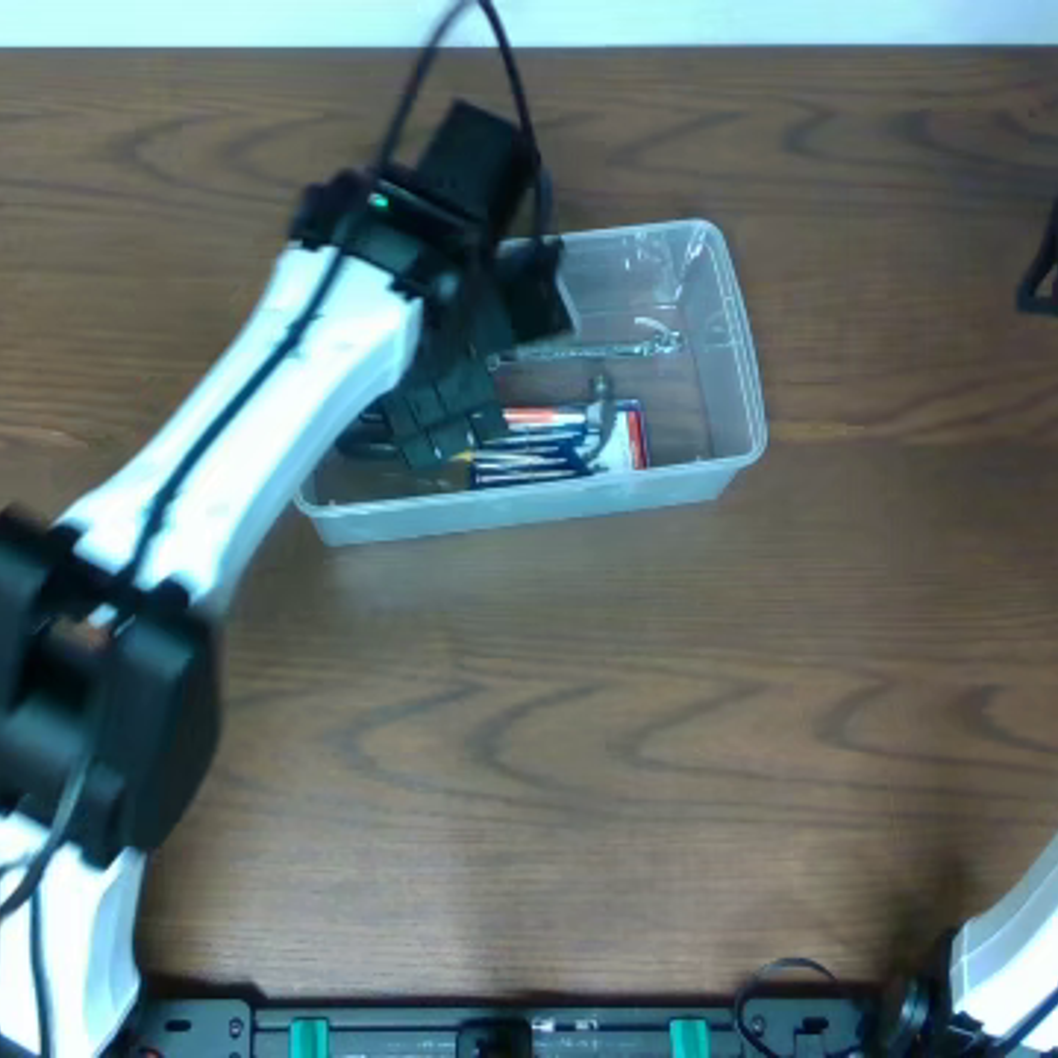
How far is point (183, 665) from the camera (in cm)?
45.8
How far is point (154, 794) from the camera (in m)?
0.497
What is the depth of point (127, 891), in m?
0.617
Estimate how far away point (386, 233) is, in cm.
57.7
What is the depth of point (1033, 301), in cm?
72.3
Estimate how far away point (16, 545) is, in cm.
47.6
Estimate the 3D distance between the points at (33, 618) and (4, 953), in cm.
18.6
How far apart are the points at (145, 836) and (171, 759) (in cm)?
3.7
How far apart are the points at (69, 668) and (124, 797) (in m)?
0.059
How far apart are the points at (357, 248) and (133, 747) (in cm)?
23.0
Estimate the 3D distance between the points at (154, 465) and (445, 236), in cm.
16.9
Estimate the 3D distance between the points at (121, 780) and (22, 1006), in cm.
21.3
